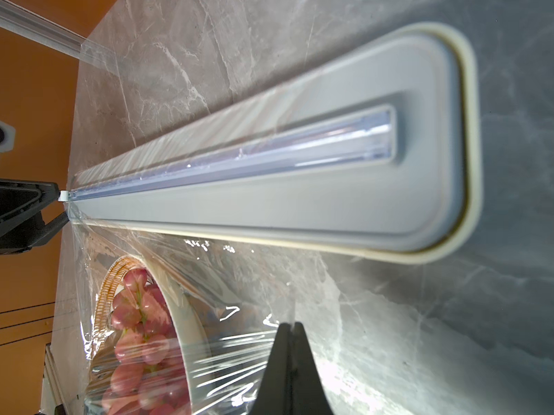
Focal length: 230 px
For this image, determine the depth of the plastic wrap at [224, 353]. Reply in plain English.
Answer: Roughly 176 mm from the viewpoint.
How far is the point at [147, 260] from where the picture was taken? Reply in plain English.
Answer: Close to 204 mm.
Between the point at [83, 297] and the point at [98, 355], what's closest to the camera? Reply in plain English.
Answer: The point at [98, 355] is nearer the lens.
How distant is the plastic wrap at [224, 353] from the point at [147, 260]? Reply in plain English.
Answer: That's roughly 96 mm.
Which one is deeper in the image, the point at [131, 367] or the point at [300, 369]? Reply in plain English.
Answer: Looks like the point at [131, 367].
